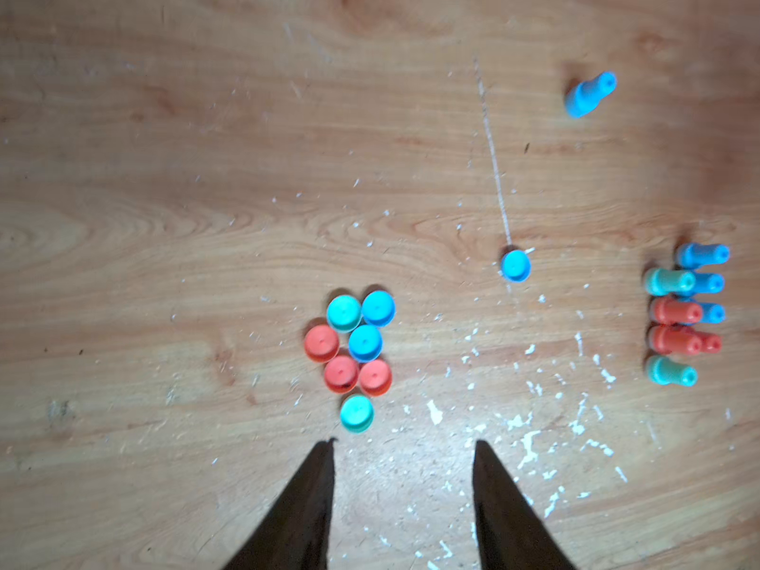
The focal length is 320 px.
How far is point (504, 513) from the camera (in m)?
0.068
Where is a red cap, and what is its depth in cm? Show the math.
Position in the image: (374, 378)
Endpoints: (369, 362), (380, 394)
Size in the image = sqrt((380 - 369)^2 + (394 - 362)^2) = 34 px
Real size: about 2.6 cm
Depth = focal length * real size / size in the image = 320 * 2.6 / 34 = 24.5 cm
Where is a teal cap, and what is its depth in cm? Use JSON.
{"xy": [358, 414], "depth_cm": 24.8}
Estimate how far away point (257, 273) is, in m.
0.238
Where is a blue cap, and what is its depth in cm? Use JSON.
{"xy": [377, 303], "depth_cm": 25.5}
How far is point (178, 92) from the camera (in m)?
0.229
